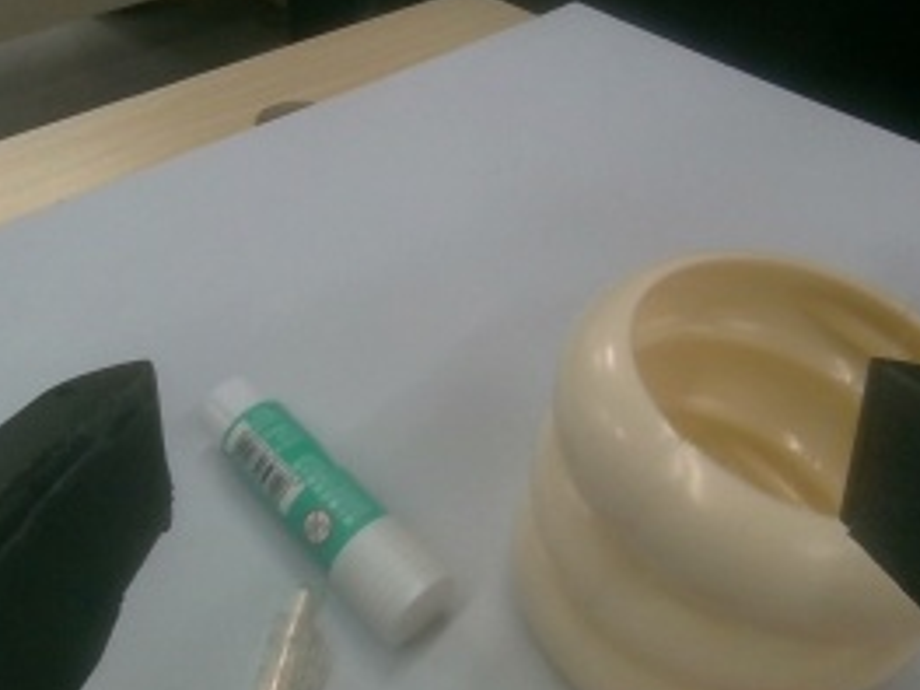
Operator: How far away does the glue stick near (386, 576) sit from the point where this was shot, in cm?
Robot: Approximately 20.5 centimeters.
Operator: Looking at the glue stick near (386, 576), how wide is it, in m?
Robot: Roughly 0.023 meters.
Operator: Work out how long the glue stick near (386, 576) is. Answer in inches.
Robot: Probably 3.8 inches.
